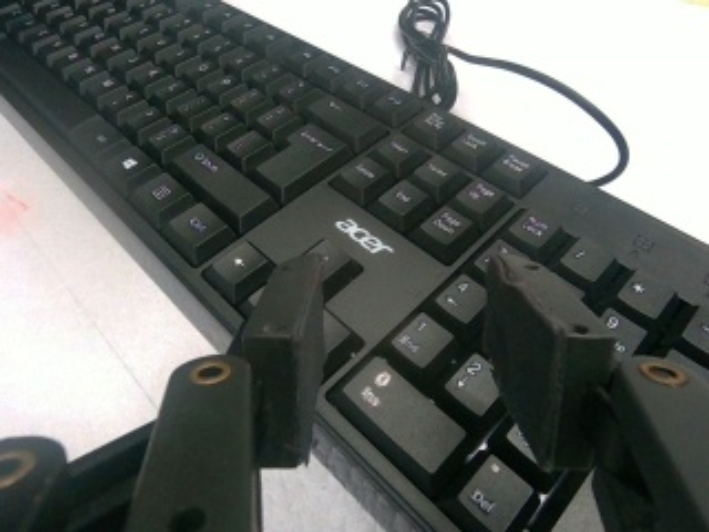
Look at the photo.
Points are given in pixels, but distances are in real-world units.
Operator: So how far is the point at (49, 85) from the point at (173, 273)?
Robot: 14.0 cm
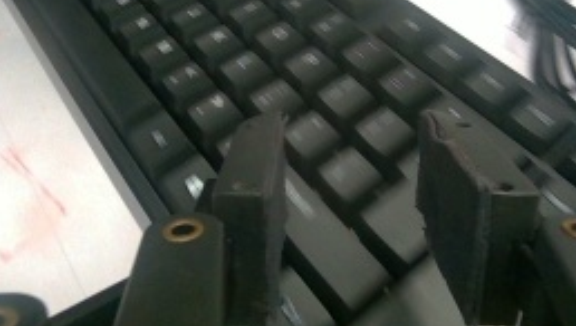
Operator: So how far is the point at (184, 146) from the point at (269, 226)?
Robot: 8.7 cm
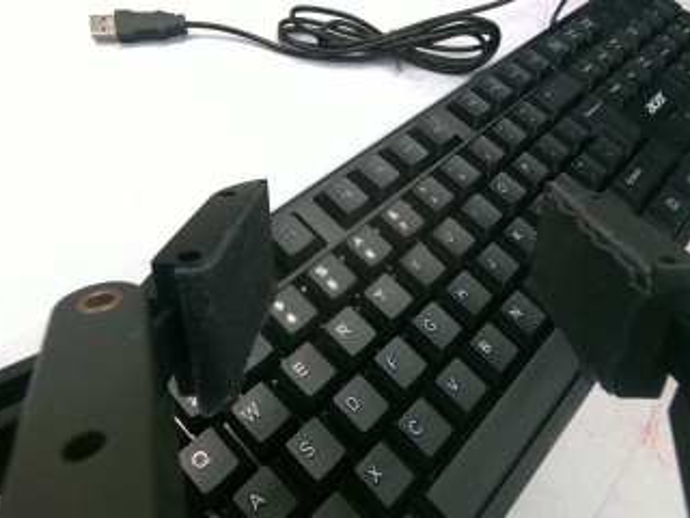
Operator: So how far is the point at (436, 311) from the point at (44, 478)?
Robot: 12.9 cm
